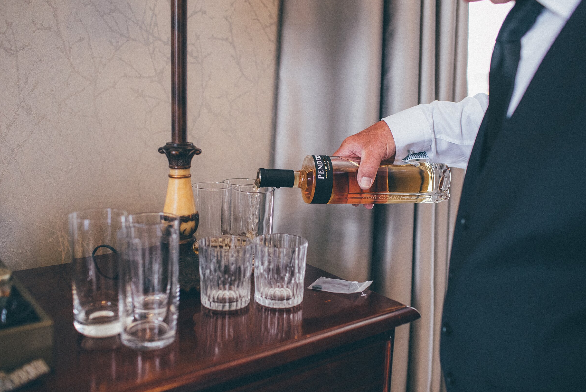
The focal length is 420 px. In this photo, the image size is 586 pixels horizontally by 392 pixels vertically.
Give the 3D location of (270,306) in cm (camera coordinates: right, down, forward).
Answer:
(-4, 19, 71)

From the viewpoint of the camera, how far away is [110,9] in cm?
94

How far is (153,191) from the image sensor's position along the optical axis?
3.54 feet

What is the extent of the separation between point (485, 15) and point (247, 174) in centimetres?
94

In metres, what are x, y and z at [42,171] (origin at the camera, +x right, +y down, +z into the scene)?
(-0.54, -0.05, 0.92)

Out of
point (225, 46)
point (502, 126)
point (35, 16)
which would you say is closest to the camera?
point (502, 126)

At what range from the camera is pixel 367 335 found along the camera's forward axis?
68 cm

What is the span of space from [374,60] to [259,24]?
34 centimetres

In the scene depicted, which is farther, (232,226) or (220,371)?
(232,226)

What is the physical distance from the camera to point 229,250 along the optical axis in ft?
2.18

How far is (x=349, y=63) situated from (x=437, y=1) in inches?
12.0

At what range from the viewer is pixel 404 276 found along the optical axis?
116 centimetres

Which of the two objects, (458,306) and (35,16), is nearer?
(458,306)

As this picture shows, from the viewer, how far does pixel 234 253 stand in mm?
666

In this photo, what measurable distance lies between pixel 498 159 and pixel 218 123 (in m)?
0.75

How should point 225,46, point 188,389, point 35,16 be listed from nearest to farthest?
point 188,389 → point 35,16 → point 225,46

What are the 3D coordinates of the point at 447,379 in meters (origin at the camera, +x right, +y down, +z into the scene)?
(0.24, 0.29, 0.66)

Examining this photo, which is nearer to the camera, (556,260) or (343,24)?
(556,260)

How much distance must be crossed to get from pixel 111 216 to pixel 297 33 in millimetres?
794

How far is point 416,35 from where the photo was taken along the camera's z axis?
3.61 ft

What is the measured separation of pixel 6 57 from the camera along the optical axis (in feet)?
2.75

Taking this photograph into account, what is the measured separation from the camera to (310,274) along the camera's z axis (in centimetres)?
92

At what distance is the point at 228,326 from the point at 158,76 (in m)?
0.66
